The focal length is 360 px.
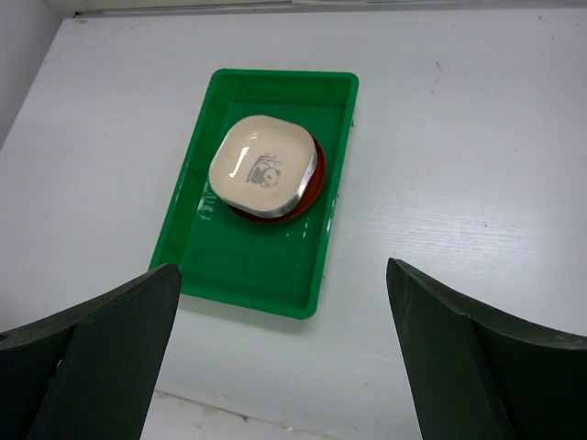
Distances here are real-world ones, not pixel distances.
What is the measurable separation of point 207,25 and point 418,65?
42.6 cm

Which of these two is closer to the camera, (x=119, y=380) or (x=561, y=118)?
(x=119, y=380)

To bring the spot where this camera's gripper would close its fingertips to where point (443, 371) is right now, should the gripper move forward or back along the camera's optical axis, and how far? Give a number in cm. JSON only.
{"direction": "back", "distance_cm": 5.6}

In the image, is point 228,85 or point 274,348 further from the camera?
point 228,85

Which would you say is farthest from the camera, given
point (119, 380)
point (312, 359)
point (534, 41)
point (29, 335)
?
point (534, 41)

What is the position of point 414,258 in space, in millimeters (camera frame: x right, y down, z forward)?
(164, 49, 499)

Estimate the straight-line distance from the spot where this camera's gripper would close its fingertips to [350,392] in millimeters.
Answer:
379

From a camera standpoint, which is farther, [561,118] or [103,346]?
[561,118]

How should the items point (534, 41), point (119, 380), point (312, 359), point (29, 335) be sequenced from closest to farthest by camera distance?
point (29, 335) < point (119, 380) < point (312, 359) < point (534, 41)

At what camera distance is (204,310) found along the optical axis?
1.760 feet

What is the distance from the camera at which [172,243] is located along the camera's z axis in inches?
21.36

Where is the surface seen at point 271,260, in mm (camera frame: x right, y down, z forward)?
(-34, 56, 536)

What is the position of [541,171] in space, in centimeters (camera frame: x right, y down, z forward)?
(34.5, -7.1, 50.1)

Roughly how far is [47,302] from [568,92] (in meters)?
0.882

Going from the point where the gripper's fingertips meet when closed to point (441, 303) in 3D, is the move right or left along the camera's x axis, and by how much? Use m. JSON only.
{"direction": "right", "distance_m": 0.044}

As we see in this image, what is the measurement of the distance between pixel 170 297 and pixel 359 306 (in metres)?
0.391

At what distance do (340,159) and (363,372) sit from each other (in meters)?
0.284

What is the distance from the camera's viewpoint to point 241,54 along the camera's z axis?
26.88 inches

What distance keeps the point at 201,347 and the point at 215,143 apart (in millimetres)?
330

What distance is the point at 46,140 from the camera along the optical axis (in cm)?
71.5

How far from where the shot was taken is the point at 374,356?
0.470m

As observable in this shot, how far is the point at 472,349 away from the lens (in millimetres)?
77

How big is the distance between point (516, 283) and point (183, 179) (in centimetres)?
48.6

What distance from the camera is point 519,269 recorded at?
1.533ft

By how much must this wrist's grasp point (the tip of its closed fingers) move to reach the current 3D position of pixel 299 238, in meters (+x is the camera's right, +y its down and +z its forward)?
(0.011, 0.005, 0.389)

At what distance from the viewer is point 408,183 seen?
0.535 m

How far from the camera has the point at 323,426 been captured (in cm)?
45.5
